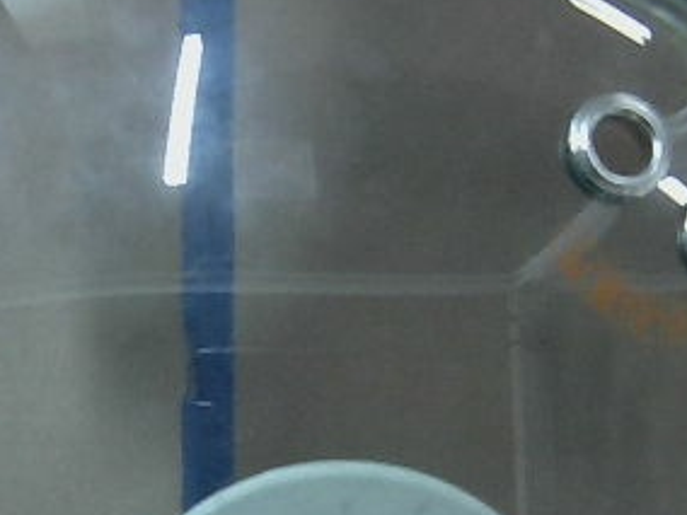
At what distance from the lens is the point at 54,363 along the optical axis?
0.21 metres

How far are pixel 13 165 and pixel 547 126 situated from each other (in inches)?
3.83

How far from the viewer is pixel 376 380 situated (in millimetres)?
216

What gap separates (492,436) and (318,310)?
0.136ft

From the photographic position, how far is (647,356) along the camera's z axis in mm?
218

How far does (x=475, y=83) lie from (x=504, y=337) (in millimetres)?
47

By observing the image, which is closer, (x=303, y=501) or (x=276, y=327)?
(x=303, y=501)

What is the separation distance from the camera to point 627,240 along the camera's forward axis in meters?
0.21

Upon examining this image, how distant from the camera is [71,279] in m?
0.21

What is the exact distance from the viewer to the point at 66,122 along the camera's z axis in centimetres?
20.5

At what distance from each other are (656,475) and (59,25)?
13.9 centimetres

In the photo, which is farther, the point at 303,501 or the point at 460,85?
the point at 460,85

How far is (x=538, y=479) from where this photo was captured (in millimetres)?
219

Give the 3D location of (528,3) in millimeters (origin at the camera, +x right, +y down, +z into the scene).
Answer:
(32, -44, 208)

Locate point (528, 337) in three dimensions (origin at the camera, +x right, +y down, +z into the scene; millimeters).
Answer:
(35, 15, 216)

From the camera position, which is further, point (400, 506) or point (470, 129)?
point (470, 129)

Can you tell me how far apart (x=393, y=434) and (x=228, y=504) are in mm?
77

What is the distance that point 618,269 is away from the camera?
0.22 meters

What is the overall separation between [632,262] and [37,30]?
0.12 m

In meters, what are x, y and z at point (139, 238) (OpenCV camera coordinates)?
(-0.038, -0.004, 0.209)

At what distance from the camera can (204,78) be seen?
20.6 centimetres
